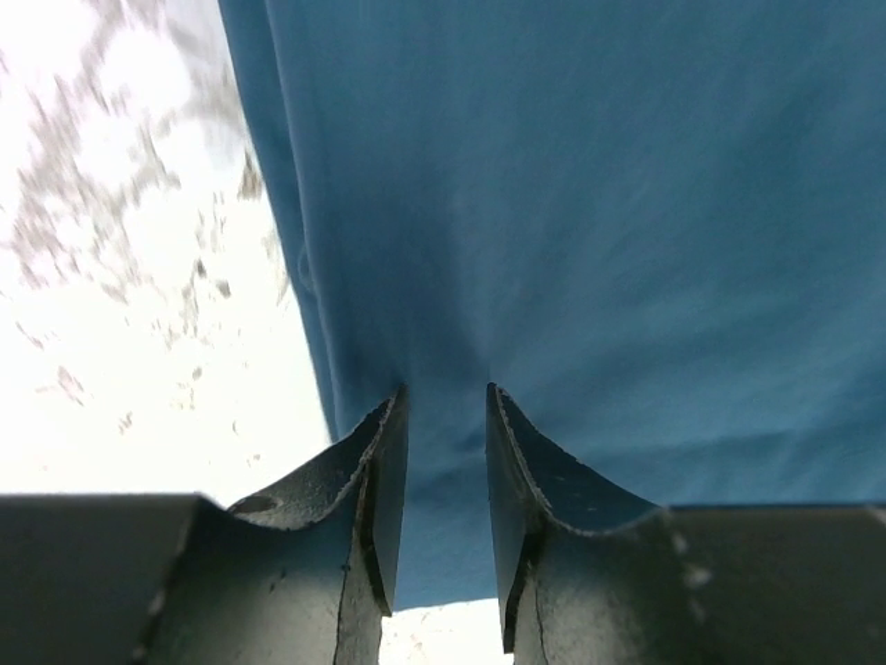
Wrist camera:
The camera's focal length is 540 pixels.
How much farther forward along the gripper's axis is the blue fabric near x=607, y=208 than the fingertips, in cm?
I'd say 4.7 centimetres.
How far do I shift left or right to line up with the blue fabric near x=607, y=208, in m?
Looks like 0.047 metres right.
